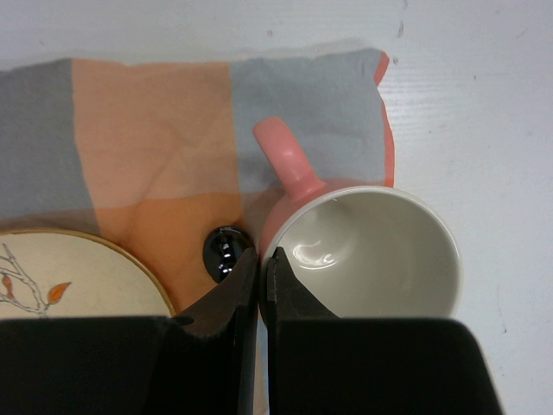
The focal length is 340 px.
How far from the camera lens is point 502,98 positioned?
0.25 meters

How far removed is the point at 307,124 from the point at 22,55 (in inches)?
7.81

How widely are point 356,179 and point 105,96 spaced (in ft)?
0.56

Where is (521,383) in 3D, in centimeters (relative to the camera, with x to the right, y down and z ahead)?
(20.6, 14.7, 28.6)

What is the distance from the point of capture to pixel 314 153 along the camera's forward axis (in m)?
0.23

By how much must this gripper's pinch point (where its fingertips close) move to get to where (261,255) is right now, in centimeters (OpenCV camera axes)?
(-0.1, -0.2, -1.7)

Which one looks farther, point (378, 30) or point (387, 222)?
point (378, 30)

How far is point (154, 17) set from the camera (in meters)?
0.23

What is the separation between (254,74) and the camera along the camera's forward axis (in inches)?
8.66

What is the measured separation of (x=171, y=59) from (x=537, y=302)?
0.34 m

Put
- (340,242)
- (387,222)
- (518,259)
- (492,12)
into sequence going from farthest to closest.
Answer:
(518,259)
(492,12)
(340,242)
(387,222)

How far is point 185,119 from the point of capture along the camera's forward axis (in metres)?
0.22

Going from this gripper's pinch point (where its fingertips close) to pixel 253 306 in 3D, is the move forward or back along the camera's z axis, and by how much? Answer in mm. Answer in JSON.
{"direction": "back", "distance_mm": 59}

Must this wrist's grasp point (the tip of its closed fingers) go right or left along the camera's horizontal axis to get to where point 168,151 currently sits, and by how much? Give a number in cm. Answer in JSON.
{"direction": "left", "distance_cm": 6.6}

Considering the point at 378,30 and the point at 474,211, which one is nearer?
the point at 378,30

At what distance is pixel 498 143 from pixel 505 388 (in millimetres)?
205

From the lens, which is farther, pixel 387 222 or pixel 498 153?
pixel 498 153

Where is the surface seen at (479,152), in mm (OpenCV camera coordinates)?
(154, -44, 257)

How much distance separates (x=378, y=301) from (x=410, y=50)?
0.18 metres

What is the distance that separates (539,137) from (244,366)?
0.29 meters

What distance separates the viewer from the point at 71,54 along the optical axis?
0.760ft

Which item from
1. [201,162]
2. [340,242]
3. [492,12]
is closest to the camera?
[340,242]

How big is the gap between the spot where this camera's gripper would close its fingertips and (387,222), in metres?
0.07

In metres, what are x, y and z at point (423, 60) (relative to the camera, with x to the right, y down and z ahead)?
(0.106, -0.109, 0.246)

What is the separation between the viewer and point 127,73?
213 mm

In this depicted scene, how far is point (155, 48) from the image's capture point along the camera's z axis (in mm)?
234

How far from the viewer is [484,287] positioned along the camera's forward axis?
0.894 feet
